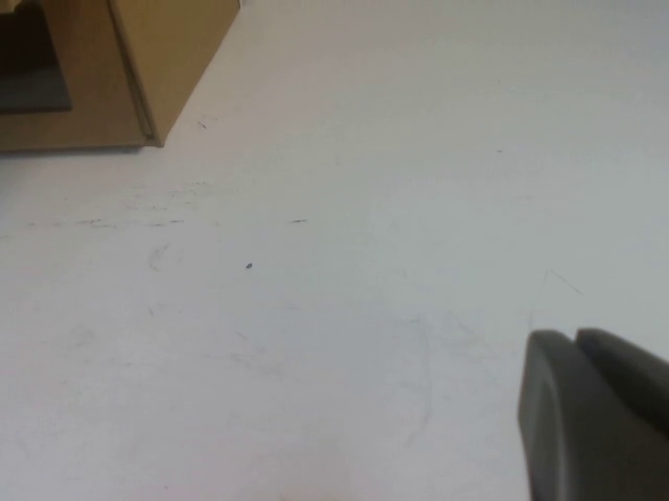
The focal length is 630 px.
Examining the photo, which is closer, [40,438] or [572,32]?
[40,438]

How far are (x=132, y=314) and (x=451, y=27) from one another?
411 mm

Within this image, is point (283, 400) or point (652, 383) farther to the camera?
point (283, 400)

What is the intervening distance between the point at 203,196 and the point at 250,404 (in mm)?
172

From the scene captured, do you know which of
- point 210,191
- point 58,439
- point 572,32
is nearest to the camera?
point 58,439

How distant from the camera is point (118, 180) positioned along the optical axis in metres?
0.428

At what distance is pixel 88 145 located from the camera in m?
0.457

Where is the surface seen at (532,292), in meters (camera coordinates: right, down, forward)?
(0.100, 0.017, 0.307)

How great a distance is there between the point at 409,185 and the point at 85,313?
20.0 centimetres

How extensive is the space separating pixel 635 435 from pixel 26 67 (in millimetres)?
452

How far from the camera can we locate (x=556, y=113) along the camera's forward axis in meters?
0.439

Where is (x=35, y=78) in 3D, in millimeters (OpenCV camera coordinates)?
(-197, -122, 432)

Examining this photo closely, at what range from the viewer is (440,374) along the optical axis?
10.81 inches

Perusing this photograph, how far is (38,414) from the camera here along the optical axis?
28.0cm

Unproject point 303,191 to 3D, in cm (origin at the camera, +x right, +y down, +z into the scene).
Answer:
(-1.4, -4.2, 39.5)

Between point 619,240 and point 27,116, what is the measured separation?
39.1cm

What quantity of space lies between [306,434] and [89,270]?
17.1 centimetres

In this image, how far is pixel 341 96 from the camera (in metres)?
0.494

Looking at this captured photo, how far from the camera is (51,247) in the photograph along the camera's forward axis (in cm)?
37.5

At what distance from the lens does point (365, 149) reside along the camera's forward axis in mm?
428

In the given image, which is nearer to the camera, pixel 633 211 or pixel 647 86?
pixel 633 211

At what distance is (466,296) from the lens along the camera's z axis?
31.0 centimetres

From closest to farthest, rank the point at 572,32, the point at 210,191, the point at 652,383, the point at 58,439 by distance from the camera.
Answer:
1. the point at 652,383
2. the point at 58,439
3. the point at 210,191
4. the point at 572,32
